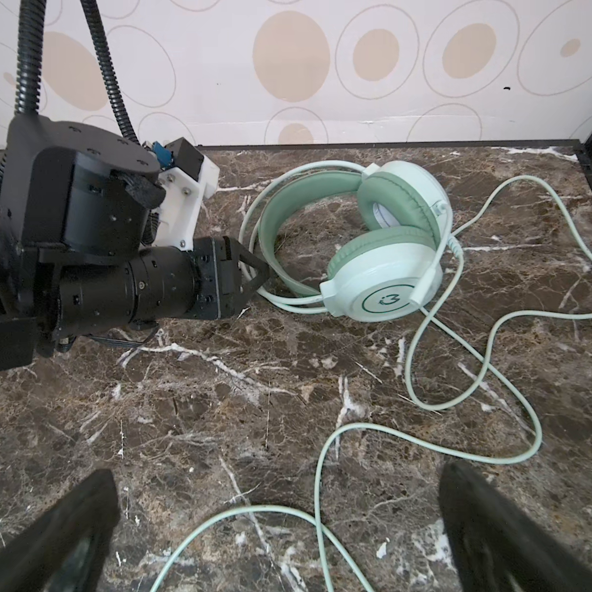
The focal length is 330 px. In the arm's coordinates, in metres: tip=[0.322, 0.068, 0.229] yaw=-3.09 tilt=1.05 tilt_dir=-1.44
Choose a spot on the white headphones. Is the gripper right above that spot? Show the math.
White headphones: pixel (385, 278)
Spot straight below the gripper: (311, 507)
Error right in the picture: about 0.076 m
Error up in the picture: about 0.155 m
Picture right, in the arm's axes = (cos(yaw), sin(yaw)) = (cos(-3.09), sin(-3.09)) = (-0.999, -0.052)
Picture up, in the arm's axes = (-sin(yaw), cos(yaw)) = (0.052, -0.999)
Move = error right * picture right + error up * picture up = 0.076 * (-0.999, -0.052) + 0.155 * (0.052, -0.999) = (-0.068, -0.159) m
New position = tip + move = (0.322, 0.068) + (-0.068, -0.159) = (0.254, -0.091) m
Length of the move = sqrt((-0.068)^2 + (-0.159)^2) = 0.173 m
Lined up (within 0.02 m)? 0.173 >= 0.02, so no
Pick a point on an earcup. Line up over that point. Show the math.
Earcup: pixel (382, 237)
Spot straight below the gripper: (311, 507)
Error right in the picture: about 0.074 m
Error up in the picture: about 0.178 m
Picture right, in the arm's axes = (cos(yaw), sin(yaw)) = (cos(-3.09), sin(-3.09)) = (-0.999, -0.052)
Picture up, in the arm's axes = (-sin(yaw), cos(yaw)) = (0.052, -0.999)
Move = error right * picture right + error up * picture up = 0.074 * (-0.999, -0.052) + 0.178 * (0.052, -0.999) = (-0.065, -0.182) m
New position = tip + move = (0.322, 0.068) + (-0.065, -0.182) = (0.257, -0.114) m
Length of the move = sqrt((-0.065)^2 + (-0.182)^2) = 0.193 m
Lined up already (within 0.02 m)? 0.193 >= 0.02, so no
